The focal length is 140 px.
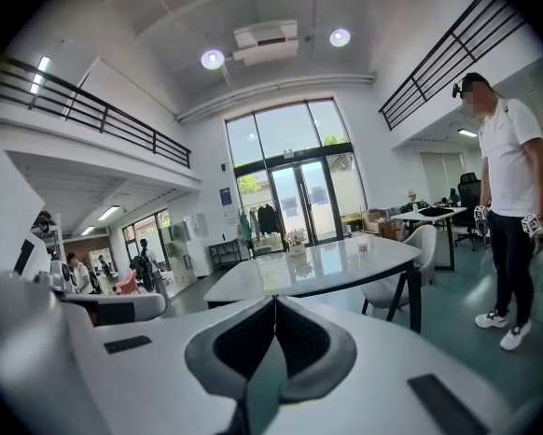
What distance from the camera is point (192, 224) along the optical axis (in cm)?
342.1

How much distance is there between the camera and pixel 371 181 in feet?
10.520

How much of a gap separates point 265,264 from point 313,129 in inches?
163.64

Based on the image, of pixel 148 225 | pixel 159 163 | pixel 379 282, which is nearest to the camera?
pixel 379 282

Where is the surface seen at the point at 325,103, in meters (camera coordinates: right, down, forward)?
(1.640, -3.637, 3.640)

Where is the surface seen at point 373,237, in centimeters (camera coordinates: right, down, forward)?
(77.5, 14.3, 91.7)

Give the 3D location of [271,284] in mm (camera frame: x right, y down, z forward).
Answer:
(1, 315, 623)

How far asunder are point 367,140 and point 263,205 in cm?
340.8

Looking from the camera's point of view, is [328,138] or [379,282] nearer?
[379,282]

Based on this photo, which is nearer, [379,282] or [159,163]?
[379,282]

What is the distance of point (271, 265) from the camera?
905 mm

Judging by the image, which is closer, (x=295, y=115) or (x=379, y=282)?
(x=379, y=282)

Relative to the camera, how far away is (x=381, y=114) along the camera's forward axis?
121.97 inches

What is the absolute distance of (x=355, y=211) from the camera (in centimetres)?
349.4

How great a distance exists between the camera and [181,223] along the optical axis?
11.066 ft

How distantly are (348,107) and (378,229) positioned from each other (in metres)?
3.572

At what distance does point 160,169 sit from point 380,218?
15.910 ft

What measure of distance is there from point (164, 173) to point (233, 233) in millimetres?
2143

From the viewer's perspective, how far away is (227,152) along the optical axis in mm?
3643

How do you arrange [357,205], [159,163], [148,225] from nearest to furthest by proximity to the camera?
[159,163]
[357,205]
[148,225]

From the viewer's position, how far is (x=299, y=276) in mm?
641

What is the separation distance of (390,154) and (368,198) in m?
1.519

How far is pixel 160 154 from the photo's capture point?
2679 mm
